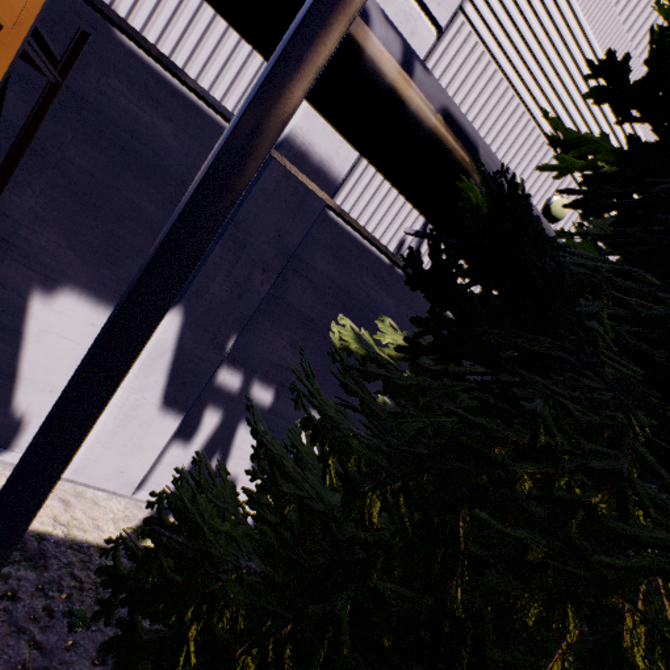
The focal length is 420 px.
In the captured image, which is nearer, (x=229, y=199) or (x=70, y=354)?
(x=229, y=199)

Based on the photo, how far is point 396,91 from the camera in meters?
4.10

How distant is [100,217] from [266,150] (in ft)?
12.5

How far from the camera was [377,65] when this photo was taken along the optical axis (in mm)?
3937

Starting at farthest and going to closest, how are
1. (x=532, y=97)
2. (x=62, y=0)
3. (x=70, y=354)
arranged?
(x=532, y=97) > (x=70, y=354) > (x=62, y=0)

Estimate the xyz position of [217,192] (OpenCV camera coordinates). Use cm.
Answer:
(-51, -61, 177)

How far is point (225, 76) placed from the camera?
189 inches

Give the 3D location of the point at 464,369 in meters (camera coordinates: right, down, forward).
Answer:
(0.96, 0.27, 3.27)

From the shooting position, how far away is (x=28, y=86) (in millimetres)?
4033

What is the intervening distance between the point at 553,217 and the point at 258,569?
736 cm

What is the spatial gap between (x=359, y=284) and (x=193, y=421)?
10.6 feet

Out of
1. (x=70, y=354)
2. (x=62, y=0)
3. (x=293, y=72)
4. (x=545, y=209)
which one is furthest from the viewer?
(x=545, y=209)

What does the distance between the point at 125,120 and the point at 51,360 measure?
9.82 feet

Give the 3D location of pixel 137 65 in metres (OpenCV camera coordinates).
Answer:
(-2.13, -2.89, 4.38)

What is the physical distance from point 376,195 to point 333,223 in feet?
2.53

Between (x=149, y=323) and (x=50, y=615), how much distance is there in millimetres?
3840

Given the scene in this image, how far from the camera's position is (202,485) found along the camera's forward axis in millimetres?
3249

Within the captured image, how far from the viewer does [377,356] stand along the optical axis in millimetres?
3575

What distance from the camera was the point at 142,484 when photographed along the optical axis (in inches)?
239

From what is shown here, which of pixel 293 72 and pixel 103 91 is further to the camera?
pixel 103 91

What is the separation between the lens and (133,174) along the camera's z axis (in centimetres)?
469

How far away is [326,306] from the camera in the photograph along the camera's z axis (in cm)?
640
